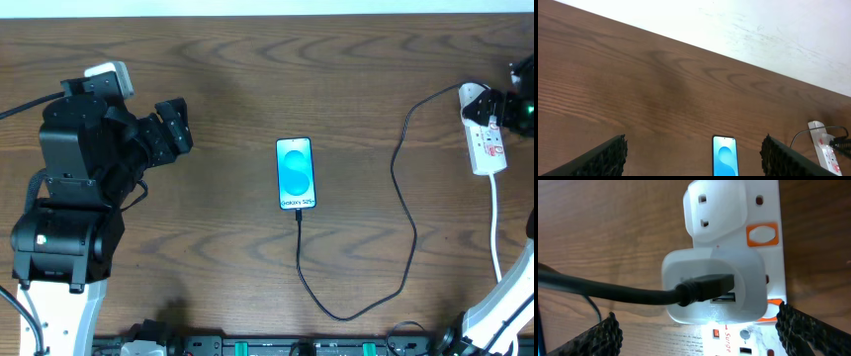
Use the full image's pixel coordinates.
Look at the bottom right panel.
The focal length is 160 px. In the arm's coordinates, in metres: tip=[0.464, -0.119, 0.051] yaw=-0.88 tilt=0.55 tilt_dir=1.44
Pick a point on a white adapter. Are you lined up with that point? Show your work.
White adapter: pixel (733, 263)
Spot straight below the gripper: (695, 322)
Offset right in the picture: about 0.023 m
Offset up in the picture: about 0.037 m
Picture right, in the arm's axes = (cos(yaw), sin(yaw)) = (cos(-0.88), sin(-0.88)) = (0.637, -0.771)
Picture up, in the arm's axes = (-sin(yaw), cos(yaw)) = (0.771, 0.637)
Move = offset right * picture right + offset up * picture up = 0.023 * (0.637, -0.771) + 0.037 * (0.771, 0.637) = (0.043, 0.006) m
Target = tip + move = (0.464, -0.119) + (0.043, 0.006) = (0.507, -0.113) m
Distance to move = sqrt(0.043^2 + 0.006^2) = 0.043 m
Lined up (within 0.02 m)? 0.043 >= 0.02, so no
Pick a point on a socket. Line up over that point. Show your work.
Socket: pixel (767, 200)
Spot straight below the gripper: (695, 322)
Offset right in the picture: about 0.040 m
Offset up in the picture: about 0.080 m
Picture right, in the arm's axes = (cos(yaw), sin(yaw)) = (cos(-0.88), sin(-0.88)) = (0.637, -0.771)
Picture up, in the arm's axes = (-sin(yaw), cos(yaw)) = (0.771, 0.637)
Move = offset right * picture right + offset up * picture up = 0.040 * (0.637, -0.771) + 0.080 * (0.771, 0.637) = (0.087, 0.020) m
Target = tip + move = (0.464, -0.119) + (0.087, 0.020) = (0.551, -0.099) m
Distance to move = sqrt(0.087^2 + 0.020^2) = 0.089 m
Lined up before the move (within 0.02 m)? 0.089 >= 0.02, so no
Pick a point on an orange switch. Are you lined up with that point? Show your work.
Orange switch: pixel (763, 235)
Spot straight below the gripper: (695, 322)
Offset right in the picture: about 0.038 m
Offset up in the picture: about 0.057 m
Picture right, in the arm's axes = (cos(yaw), sin(yaw)) = (cos(-0.88), sin(-0.88)) = (0.637, -0.771)
Picture up, in the arm's axes = (-sin(yaw), cos(yaw)) = (0.771, 0.637)
Move = offset right * picture right + offset up * picture up = 0.038 * (0.637, -0.771) + 0.057 * (0.771, 0.637) = (0.068, 0.007) m
Target = tip + move = (0.464, -0.119) + (0.068, 0.007) = (0.532, -0.112) m
Distance to move = sqrt(0.068^2 + 0.007^2) = 0.068 m
Lined up (within 0.02 m)? 0.068 >= 0.02, so no
